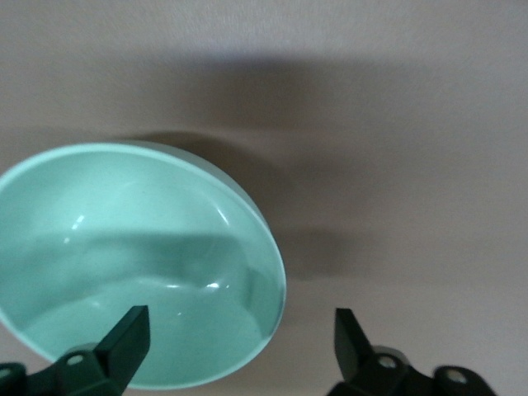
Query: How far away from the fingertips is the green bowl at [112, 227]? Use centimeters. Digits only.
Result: 8.8
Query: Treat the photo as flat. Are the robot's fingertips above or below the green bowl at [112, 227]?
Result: below
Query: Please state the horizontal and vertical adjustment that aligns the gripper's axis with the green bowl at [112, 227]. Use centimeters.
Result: left: 7.4; up: 4.2
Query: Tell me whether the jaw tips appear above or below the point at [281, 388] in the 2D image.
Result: above
